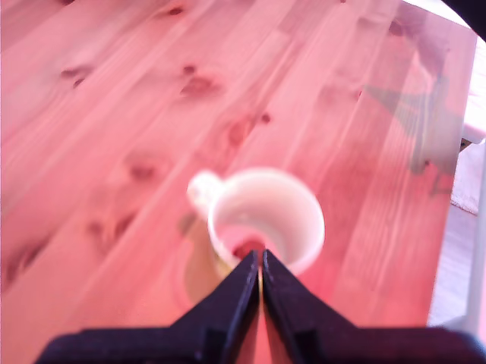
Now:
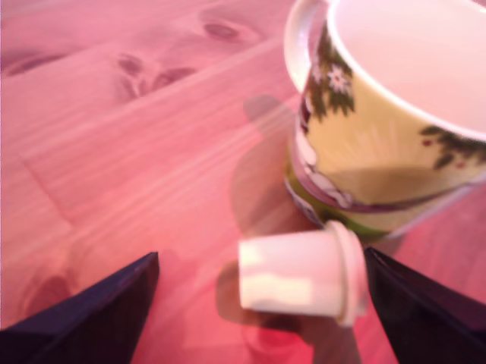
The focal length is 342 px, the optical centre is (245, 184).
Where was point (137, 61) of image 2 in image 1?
[96, 222]
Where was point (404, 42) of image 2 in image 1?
[252, 193]
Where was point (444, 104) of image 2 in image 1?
[282, 212]
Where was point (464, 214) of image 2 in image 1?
hidden
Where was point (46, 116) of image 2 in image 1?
[61, 290]
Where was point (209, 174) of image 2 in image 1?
[171, 287]
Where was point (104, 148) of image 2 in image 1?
[105, 296]
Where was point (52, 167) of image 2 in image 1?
[82, 323]
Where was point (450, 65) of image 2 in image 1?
[278, 198]
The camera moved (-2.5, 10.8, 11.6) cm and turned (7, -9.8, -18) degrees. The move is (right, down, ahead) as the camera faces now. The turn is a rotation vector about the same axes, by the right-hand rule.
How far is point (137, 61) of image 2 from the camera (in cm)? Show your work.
Match in image 1: (96, 222)
Lens distortion: small
Corrected for the turn = (96, 222) rotated by (-7, 9.8, 18) degrees = (149, 224)
Shift in y = 224 - 61 = 163 px
Pixels from centre = 224 - 184 = 40 px
Depth = (focal length * move down - pixels from centre * move ahead) / shift = (342 * 10.8 - 40 * 11.6) / 163 = (3693.6 - 464) / 163 = 3229.6 / 163 = 19.8 cm
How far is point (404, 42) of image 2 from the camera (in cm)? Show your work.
Match in image 1: (252, 193)
Lens distortion: small
Corrected for the turn = (252, 193) rotated by (-7, 9.8, 18) degrees = (301, 246)
Shift in y = 246 - 42 = 204 px
Pixels from centre = 246 - 184 = 62 px
Depth = (focal length * move down - pixels from centre * move ahead) / shift = (342 * 10.8 - 62 * 11.6) / 204 = (3693.6 - 719.2) / 204 = 2974.4 / 204 = 14.6 cm
